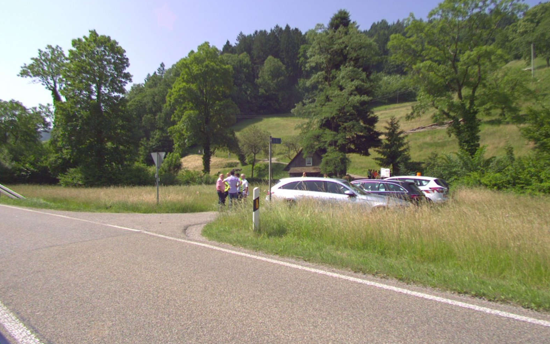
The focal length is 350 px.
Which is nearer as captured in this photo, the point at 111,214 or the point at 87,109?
the point at 111,214

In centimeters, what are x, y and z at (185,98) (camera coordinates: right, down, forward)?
(-1272, -1024, 4955)

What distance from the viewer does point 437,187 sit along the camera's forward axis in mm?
14730

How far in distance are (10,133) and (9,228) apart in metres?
55.1

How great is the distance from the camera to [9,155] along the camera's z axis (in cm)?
4552

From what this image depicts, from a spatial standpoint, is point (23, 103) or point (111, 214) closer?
point (111, 214)

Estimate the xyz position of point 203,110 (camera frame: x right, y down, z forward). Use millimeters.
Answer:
(-10659, -8864, 51931)

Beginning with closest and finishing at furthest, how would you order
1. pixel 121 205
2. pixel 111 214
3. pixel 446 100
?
1. pixel 111 214
2. pixel 121 205
3. pixel 446 100

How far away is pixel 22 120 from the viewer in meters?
51.2

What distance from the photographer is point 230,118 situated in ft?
177

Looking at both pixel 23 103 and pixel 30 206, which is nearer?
pixel 30 206

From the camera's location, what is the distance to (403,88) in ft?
157

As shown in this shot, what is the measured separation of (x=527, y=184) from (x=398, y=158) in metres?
17.9

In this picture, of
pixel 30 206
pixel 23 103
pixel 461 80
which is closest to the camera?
pixel 30 206

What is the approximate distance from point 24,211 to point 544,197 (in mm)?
26868

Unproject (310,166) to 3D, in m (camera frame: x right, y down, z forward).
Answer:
(4.88, -0.79, 47.52)

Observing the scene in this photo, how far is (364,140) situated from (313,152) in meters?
8.00

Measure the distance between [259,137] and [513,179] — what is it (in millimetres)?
48778

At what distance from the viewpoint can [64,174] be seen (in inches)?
1723

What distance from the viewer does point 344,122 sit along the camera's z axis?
141 ft

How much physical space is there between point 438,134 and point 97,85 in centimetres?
5817

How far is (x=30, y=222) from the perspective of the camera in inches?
356

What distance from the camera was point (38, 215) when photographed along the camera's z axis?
10.4 meters
